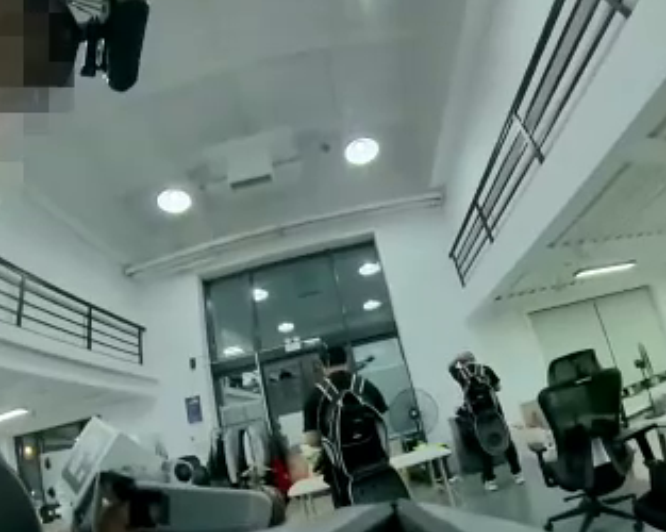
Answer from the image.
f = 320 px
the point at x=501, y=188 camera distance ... 3.5m
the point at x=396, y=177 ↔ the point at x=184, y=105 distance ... 3.4m
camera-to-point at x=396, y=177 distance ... 5.6m
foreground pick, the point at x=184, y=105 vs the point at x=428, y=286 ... the point at x=184, y=105
